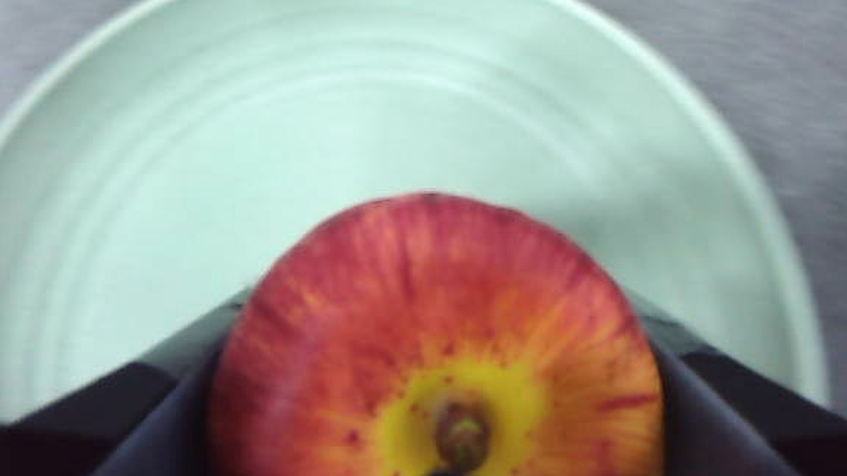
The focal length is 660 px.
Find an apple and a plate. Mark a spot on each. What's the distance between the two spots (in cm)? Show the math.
Apple: at (435, 333), depth ~ 9.6 cm
Plate: at (291, 86), depth ~ 19.1 cm
Difference across the image ~ 6.3 cm
Depth difference = 19.1 - 9.6 = 9.5 cm
Distance = sqrt(difference across the image**2 + depth difference**2) = sqrt(6.3**2 + 9.5**2) = 11.4 cm
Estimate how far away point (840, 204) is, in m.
0.17
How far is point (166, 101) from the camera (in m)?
0.19
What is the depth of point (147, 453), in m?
0.09
